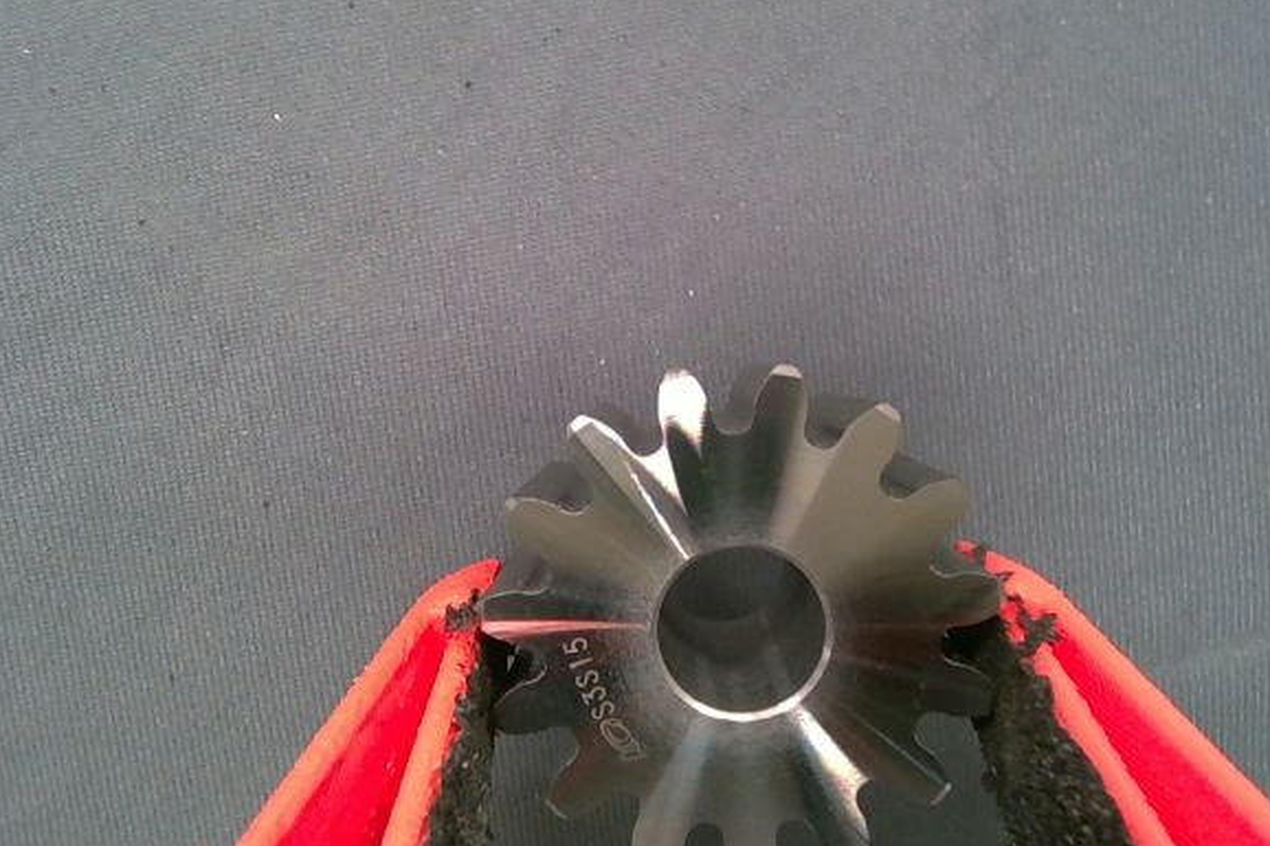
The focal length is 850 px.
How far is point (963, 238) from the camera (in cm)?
12.4
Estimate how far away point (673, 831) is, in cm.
7.8
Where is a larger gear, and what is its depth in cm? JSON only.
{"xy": [730, 590], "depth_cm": 8.4}
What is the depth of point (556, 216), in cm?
12.4
